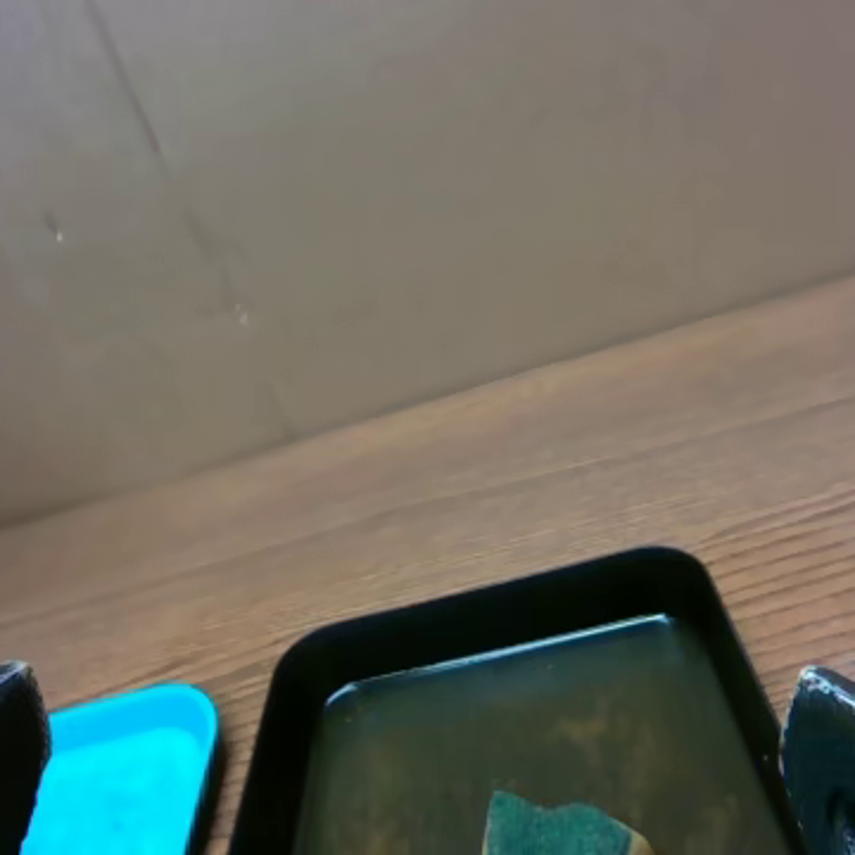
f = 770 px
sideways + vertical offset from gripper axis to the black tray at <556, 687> 60 mm right / 165 mm down.
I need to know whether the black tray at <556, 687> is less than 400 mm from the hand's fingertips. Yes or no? Yes.
